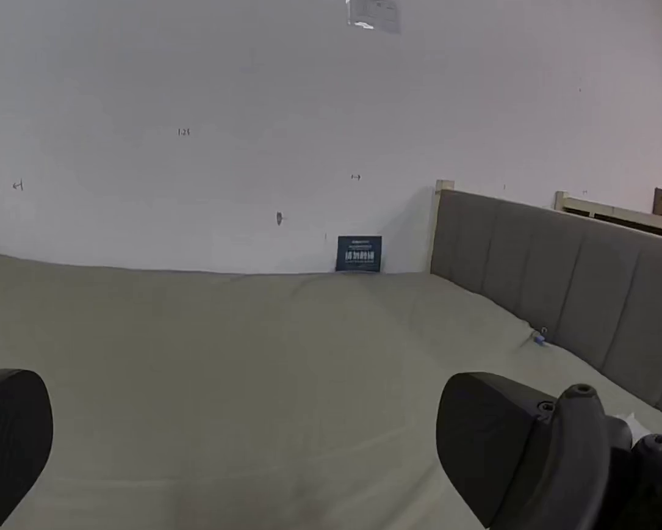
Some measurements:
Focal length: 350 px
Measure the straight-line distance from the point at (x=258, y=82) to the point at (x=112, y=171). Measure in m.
0.577 m

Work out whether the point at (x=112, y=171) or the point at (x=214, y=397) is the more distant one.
the point at (x=112, y=171)

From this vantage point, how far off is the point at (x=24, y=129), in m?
0.788 m

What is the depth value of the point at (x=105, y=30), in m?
0.781 m

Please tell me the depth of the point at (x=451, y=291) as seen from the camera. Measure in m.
1.026 m

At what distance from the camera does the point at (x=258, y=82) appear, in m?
0.999 m

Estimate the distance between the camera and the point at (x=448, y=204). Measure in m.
1.166 m

